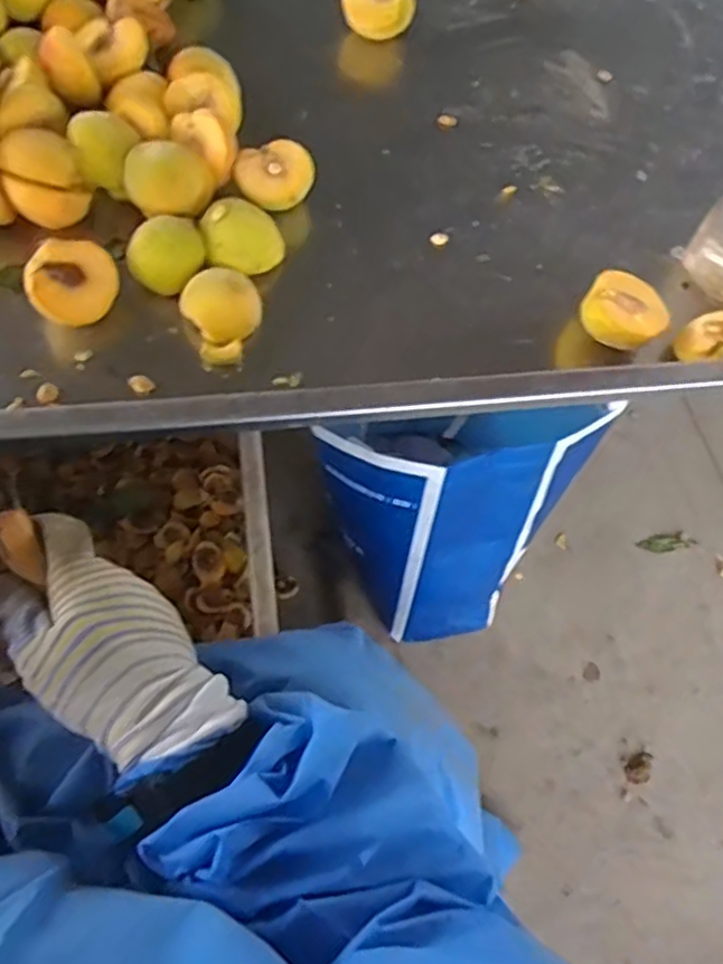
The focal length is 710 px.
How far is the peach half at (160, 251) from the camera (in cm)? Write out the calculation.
Endpoints: (166, 215), (166, 297)
True span ≈ 6.5 cm
Span in pixels = 297 - 215 = 82 px
Depth = focal length * true span / span in pixels = 710 * 6.5 / 82 = 56.3 cm
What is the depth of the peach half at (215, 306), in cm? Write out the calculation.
Endpoints: (178, 306), (263, 306)
True span ≈ 6.5 cm
Span in pixels = 263 - 178 = 85 px
Depth = focal length * true span / span in pixels = 710 * 6.5 / 85 = 54.3 cm
